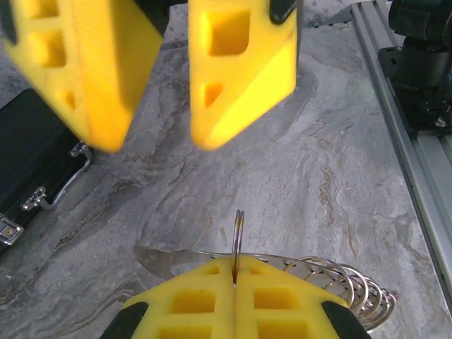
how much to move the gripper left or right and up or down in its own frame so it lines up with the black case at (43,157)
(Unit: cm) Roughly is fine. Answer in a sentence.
The in-plane displacement from the gripper axis to the black case at (43,157) amounts to 26 cm to the left and 7 cm down.
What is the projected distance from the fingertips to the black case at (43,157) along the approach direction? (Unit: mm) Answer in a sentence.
The approach depth from the fingertips to the black case at (43,157) is about 270 mm.
